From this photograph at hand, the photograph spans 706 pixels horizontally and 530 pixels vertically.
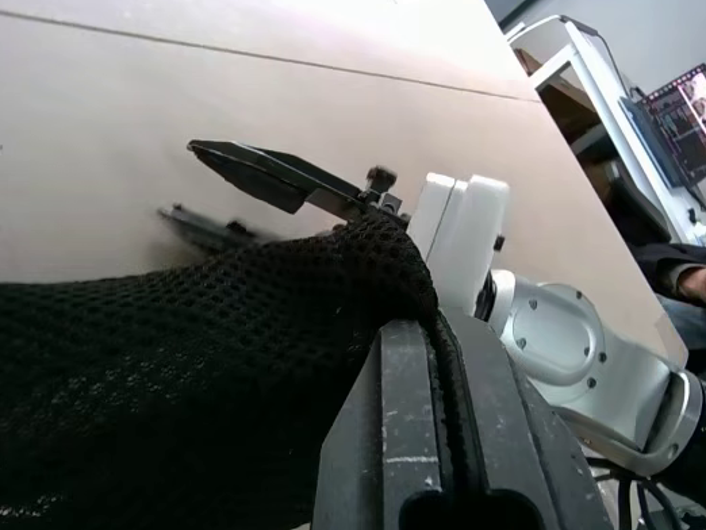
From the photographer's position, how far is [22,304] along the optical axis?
13.2cm

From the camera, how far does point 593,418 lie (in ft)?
0.770

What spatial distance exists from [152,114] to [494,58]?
1.624ft

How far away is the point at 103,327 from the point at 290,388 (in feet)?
0.158

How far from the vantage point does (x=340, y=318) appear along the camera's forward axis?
10.2 centimetres

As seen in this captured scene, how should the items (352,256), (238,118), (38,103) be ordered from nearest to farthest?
(352,256) < (38,103) < (238,118)

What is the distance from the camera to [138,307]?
12.0 cm

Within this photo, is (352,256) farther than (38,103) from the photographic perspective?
No

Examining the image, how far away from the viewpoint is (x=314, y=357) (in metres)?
0.102

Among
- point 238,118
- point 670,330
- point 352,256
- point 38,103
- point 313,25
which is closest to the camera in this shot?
point 352,256

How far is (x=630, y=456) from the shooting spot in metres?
0.246

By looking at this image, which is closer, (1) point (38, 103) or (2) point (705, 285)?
(1) point (38, 103)

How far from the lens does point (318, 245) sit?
0.110 metres

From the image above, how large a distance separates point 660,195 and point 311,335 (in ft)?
4.828

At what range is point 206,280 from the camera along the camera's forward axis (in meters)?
0.119

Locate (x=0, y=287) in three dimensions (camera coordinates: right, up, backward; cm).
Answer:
(-9.3, -0.6, -14.3)

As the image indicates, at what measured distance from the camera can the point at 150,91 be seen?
0.241m

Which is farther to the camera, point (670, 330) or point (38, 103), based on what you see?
point (670, 330)

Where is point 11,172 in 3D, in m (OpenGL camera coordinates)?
(-0.114, 0.031, -0.183)

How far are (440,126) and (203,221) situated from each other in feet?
0.878

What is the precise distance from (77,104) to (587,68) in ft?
5.013

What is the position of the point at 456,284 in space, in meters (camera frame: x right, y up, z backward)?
(0.032, -0.006, -0.164)

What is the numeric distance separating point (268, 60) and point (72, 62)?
11.8cm
